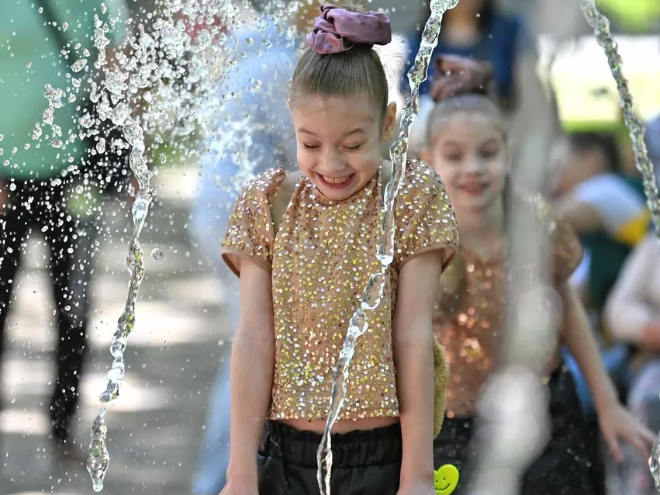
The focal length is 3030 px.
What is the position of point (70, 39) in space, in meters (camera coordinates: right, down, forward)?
(-0.63, -0.51, 7.39)

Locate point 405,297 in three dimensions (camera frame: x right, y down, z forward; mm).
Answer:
(126, 83, 5056)

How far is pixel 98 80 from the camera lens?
260 inches

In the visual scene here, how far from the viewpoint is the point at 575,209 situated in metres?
9.88

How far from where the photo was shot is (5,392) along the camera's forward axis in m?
10.3

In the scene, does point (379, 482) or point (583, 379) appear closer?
point (379, 482)

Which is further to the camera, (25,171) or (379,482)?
(25,171)

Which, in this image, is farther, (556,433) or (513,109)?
(513,109)

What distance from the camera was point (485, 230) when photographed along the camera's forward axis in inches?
253

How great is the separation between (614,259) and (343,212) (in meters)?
4.80

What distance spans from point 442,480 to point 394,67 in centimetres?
83

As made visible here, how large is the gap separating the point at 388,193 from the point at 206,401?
6.11 metres

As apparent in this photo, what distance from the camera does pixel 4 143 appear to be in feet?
24.3

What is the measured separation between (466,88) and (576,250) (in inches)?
16.8

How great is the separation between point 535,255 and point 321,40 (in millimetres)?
1725

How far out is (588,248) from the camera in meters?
9.85

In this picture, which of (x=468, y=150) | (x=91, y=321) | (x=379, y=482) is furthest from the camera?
(x=91, y=321)

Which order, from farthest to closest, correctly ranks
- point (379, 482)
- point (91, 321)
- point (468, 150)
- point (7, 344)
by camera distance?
point (91, 321) > point (7, 344) > point (468, 150) > point (379, 482)

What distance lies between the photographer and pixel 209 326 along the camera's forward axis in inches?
452

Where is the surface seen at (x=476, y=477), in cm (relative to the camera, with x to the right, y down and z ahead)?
(32, 51, 672)

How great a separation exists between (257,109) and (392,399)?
6.89 ft

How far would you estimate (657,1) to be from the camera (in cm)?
3468

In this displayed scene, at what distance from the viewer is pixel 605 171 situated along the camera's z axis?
1046 cm
